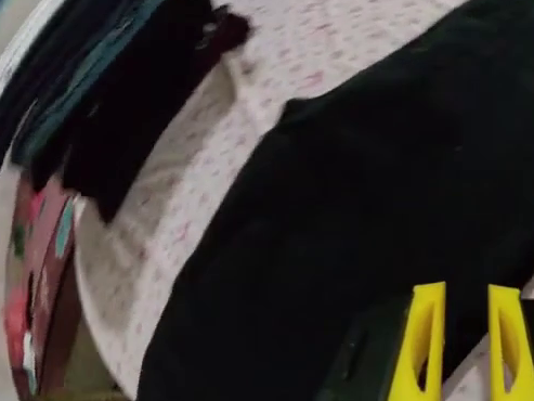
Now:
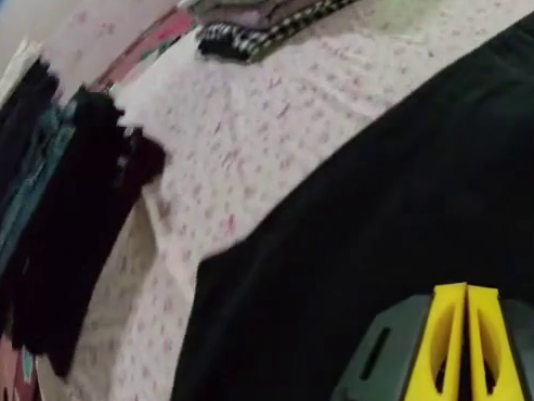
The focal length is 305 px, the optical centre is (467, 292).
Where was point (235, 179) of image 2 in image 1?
[324, 45]
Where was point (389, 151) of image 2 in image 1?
[476, 32]
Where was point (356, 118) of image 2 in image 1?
[445, 8]
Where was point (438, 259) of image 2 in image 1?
[509, 114]
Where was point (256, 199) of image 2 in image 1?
[344, 60]
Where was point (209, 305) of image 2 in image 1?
[292, 128]
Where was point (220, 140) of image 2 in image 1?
[310, 17]
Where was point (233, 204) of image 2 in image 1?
[321, 63]
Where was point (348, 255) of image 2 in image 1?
[430, 99]
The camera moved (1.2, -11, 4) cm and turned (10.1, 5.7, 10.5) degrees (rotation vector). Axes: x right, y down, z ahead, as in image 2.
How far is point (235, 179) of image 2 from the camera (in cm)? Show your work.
Same point in image 1: (324, 45)
Lens distortion: too large to triangulate
Depth by eye ≈ 34.9 cm
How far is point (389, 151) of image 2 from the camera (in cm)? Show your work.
Same point in image 1: (476, 32)
Lens distortion: too large to triangulate
Depth by eye ≈ 32.7 cm
